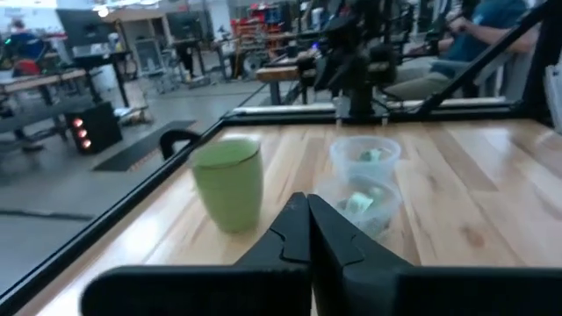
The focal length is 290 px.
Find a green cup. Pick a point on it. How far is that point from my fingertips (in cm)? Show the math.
Where the fingertips would meet: at (309, 210), depth ≈ 11.0 cm
Green cup: at (219, 156), depth ≈ 38.0 cm
Ahead = object depth − fingertip depth = 38.0 − 11.0 = 27.0 cm
Right of the fingertips ≈ -9.4 cm
Down from the fingertips ≈ -2.4 cm
Distance = √(ahead² + right² + down²) = √(27.0² + (-9.4)² + (-2.4)²) = 28.7 cm
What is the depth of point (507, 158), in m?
0.488
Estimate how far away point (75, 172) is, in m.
2.814
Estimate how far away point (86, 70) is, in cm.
336.7
